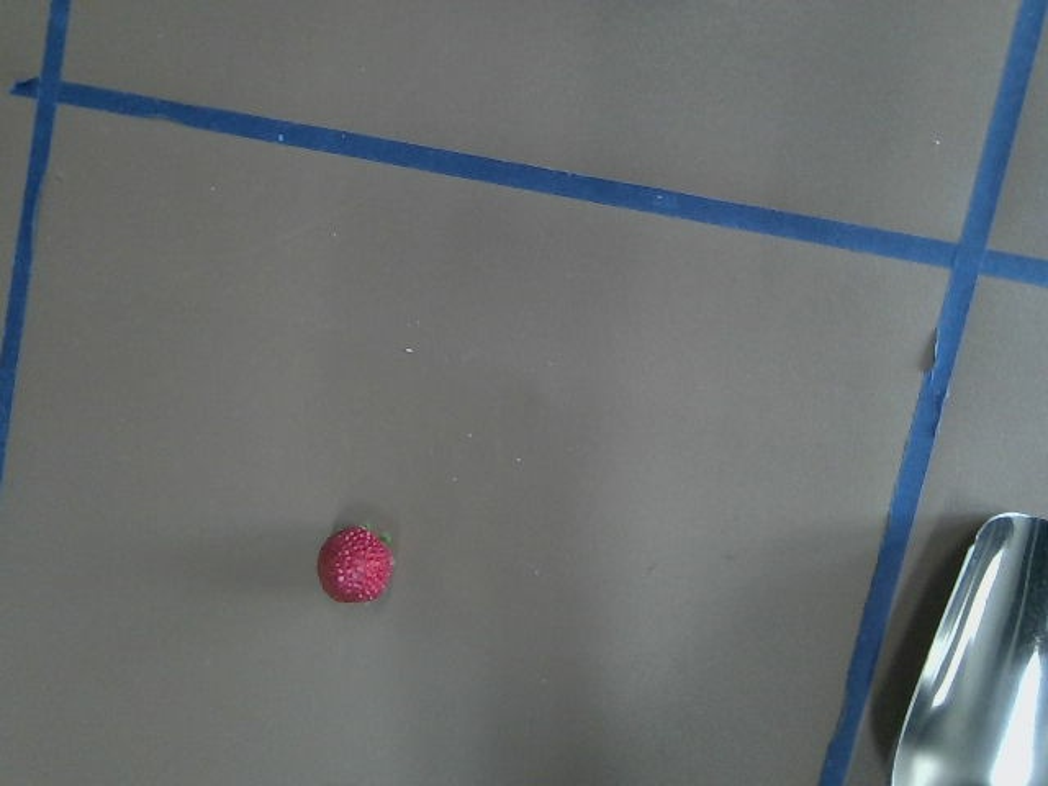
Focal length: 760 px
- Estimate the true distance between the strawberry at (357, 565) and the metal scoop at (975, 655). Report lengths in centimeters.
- 24.5 centimeters
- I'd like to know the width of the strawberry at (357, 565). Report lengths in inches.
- 1.2 inches
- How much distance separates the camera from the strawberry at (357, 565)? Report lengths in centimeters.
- 31.1 centimeters
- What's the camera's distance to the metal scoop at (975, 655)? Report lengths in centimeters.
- 29.2 centimeters
